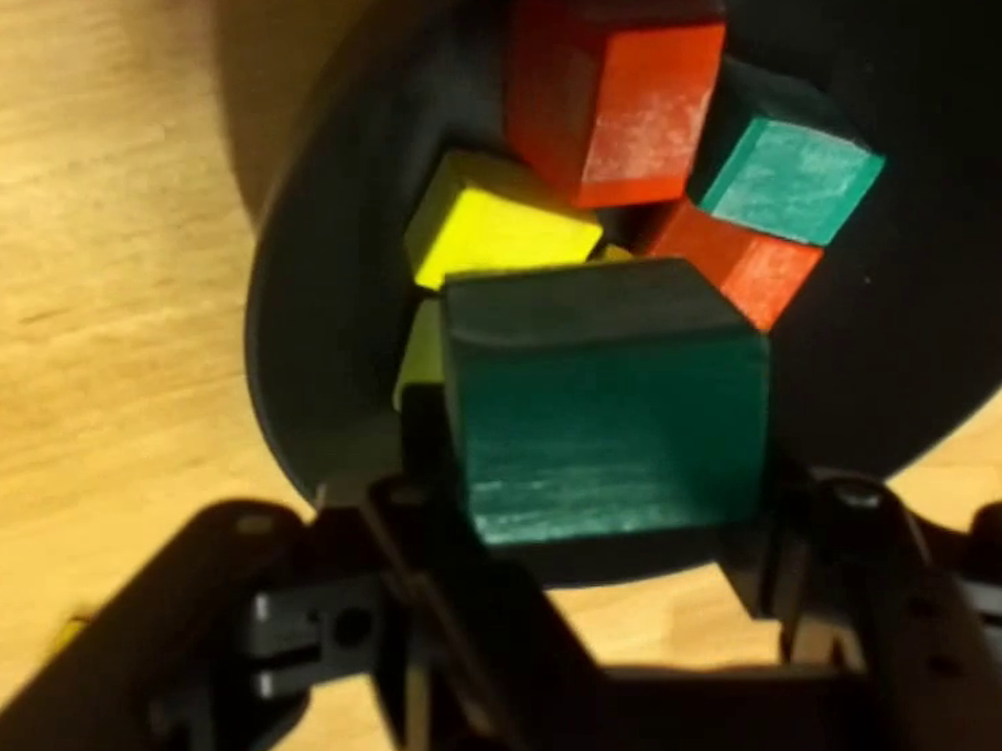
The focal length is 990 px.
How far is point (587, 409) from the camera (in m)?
0.130
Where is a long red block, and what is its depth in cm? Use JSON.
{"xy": [614, 19], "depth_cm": 18.4}
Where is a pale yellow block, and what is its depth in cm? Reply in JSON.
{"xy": [494, 224], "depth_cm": 22.5}
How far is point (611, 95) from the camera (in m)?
0.189
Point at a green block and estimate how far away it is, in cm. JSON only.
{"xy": [602, 352], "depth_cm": 12.8}
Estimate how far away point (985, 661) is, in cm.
8.8
